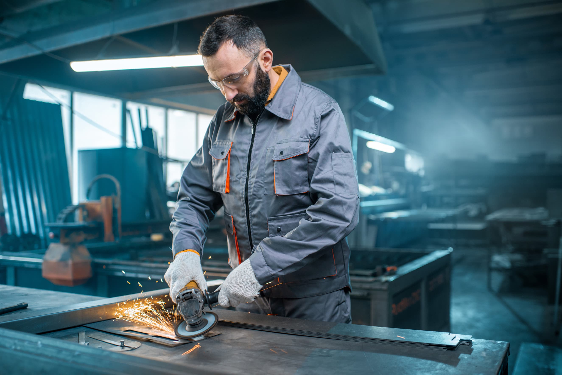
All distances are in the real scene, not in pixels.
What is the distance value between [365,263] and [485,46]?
4623 mm

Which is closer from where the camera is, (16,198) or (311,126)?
(311,126)

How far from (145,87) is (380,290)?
3.04 m

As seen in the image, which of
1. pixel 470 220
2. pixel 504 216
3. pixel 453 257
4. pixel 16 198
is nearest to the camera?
pixel 16 198

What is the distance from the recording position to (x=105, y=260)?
2.50 metres

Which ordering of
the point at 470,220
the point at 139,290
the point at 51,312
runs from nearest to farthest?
1. the point at 51,312
2. the point at 139,290
3. the point at 470,220

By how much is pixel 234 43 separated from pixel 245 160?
0.33 meters

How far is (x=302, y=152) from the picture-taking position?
1.22m

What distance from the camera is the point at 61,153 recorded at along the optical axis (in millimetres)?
3998

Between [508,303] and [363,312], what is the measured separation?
299 centimetres

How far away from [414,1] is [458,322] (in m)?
3.66

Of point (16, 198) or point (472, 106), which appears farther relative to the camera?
point (472, 106)

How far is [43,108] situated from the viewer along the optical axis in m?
3.96

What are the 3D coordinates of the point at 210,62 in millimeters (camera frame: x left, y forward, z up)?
(201, 1251, 356)

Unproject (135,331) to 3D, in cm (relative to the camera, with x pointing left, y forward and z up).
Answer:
(36, 110, -36)

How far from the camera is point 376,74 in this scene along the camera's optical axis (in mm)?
3326

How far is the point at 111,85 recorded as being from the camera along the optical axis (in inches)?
154

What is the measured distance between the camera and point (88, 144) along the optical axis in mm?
5465

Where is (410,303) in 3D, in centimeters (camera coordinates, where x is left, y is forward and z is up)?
(-66, 224, -59)

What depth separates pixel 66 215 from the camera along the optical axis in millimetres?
2678

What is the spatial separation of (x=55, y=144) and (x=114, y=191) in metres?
0.93

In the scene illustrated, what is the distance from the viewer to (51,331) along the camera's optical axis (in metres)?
1.11

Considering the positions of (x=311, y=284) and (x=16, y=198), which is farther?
(x=16, y=198)
